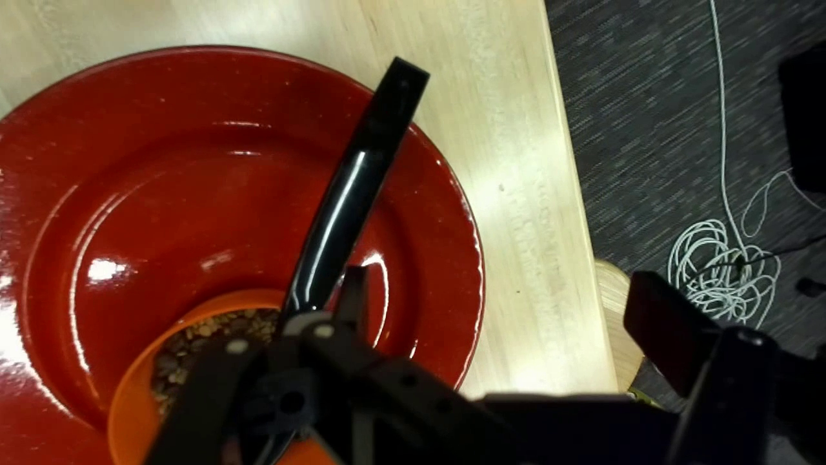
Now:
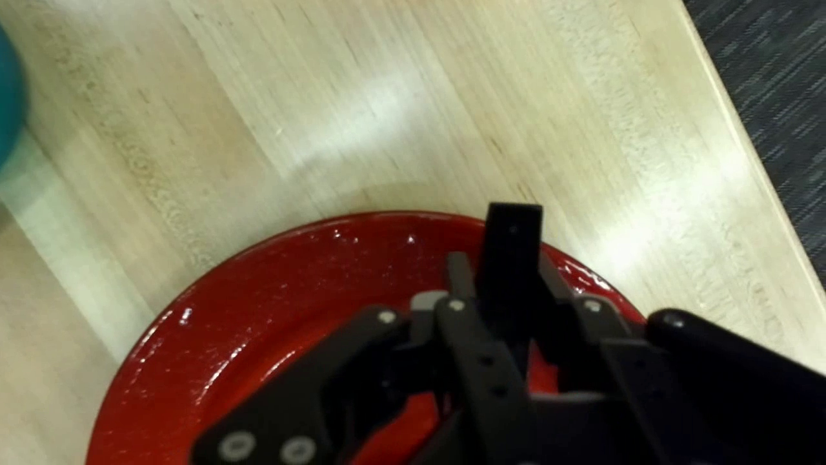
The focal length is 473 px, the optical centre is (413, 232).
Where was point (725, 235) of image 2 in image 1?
[527, 141]
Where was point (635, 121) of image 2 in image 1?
[482, 35]
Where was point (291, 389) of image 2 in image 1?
on the gripper
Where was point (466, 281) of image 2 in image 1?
on the gripper
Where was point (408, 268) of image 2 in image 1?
[282, 108]
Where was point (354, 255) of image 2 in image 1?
[235, 85]
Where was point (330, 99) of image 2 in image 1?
out of view
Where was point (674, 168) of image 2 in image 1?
[502, 81]
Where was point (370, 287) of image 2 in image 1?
[246, 119]
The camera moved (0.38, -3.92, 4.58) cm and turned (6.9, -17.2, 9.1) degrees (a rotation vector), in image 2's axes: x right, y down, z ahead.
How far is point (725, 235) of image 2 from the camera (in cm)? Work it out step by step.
In image 1: (527, 141)
Lens distortion: small
Without the rotation = (527, 141) rotated by (-6.9, 17.2, -9.1) degrees = (676, 161)
Parallax in y = 161 - 235 = -74 px
Pixels from centre = 161 - 232 = -71 px
Depth = (focal length × move down - pixels from centre × move ahead) / parallax = (473 × (-3.92) - (-71) × 4.58) / (-74) = (-1854.16 - (-325.18)) / (-74) = -1528.98 / (-74) = 20.7 cm
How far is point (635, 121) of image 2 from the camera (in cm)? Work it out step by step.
In image 1: (482, 35)
Lens distortion: small
Without the rotation = (482, 35) rotated by (-6.9, 17.2, -9.1) degrees = (601, 66)
Parallax in y = 66 - 121 = -55 px
Pixels from centre = 66 - 232 = -166 px
Depth = (focal length × move down - pixels from centre × move ahead) / parallax = (473 × (-3.92) - (-166) × 4.58) / (-55) = (-1854.16 - (-760.28)) / (-55) = -1093.88 / (-55) = 19.9 cm
